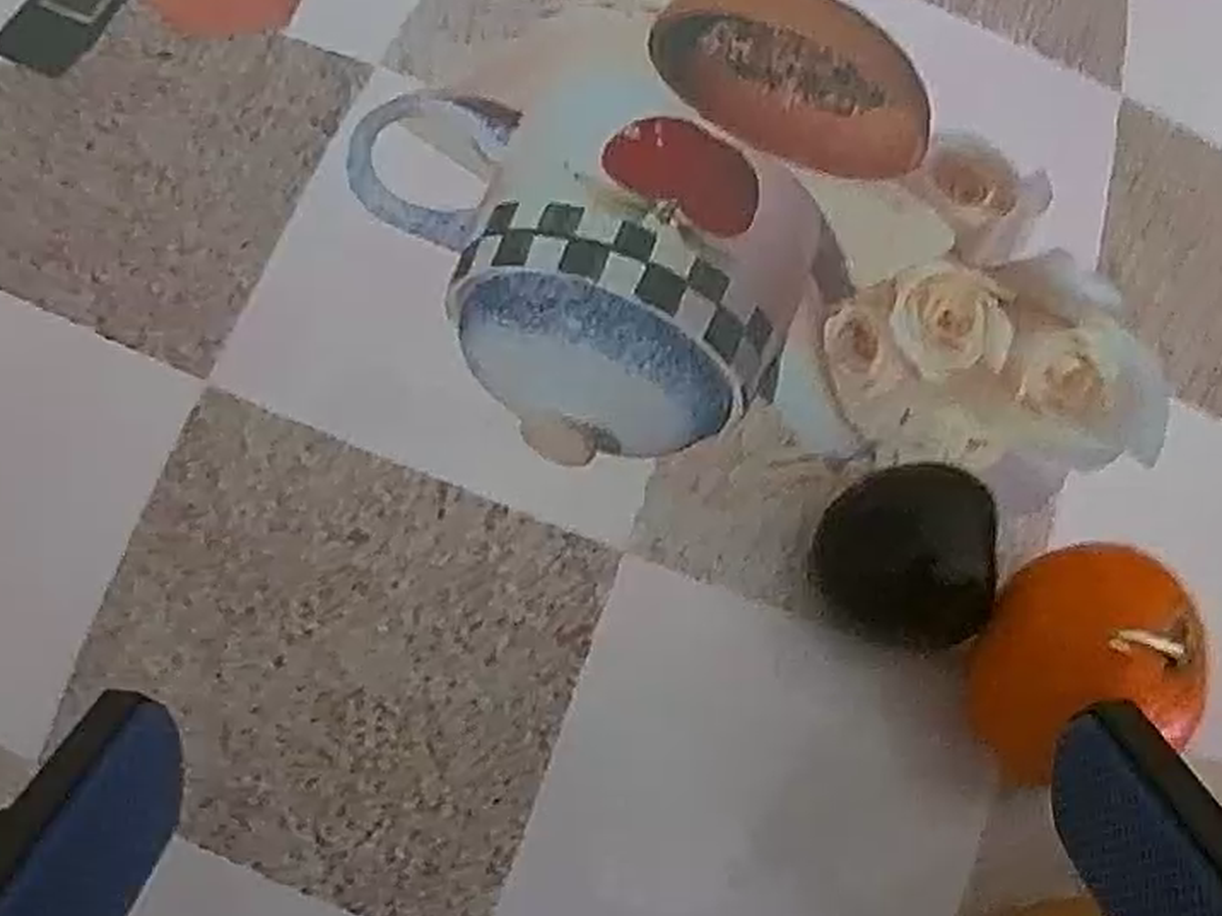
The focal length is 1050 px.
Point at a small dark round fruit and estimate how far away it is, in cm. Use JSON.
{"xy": [908, 544], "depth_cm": 13.7}
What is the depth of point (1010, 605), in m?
0.134
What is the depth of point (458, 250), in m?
0.160
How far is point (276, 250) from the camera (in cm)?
15.5
